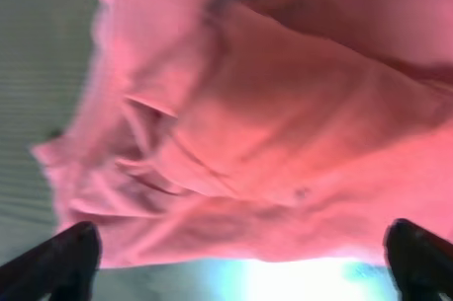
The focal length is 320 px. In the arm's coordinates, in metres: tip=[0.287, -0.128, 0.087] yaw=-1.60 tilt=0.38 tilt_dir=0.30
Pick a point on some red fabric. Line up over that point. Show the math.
Red fabric: pixel (315, 107)
Going straight down, the gripper lands at: (258, 178)
Error right in the picture: about 0.027 m
Error up in the picture: about 0.036 m
Picture right, in the arm's axes = (cos(yaw), sin(yaw)) = (cos(-1.60), sin(-1.60)) = (-0.029, -1.000)
Picture up, in the arm's axes = (-sin(yaw), cos(yaw)) = (1.000, -0.029)
Move = error right * picture right + error up * picture up = 0.027 * (-0.029, -1.000) + 0.036 * (1.000, -0.029) = (0.035, -0.028) m
Target = tip + move = (0.287, -0.128) + (0.035, -0.028) = (0.322, -0.156) m
Distance to move = sqrt(0.035^2 + (-0.028)^2) = 0.045 m
Already lined up (within 0.02 m)? 0.045 >= 0.02, so no
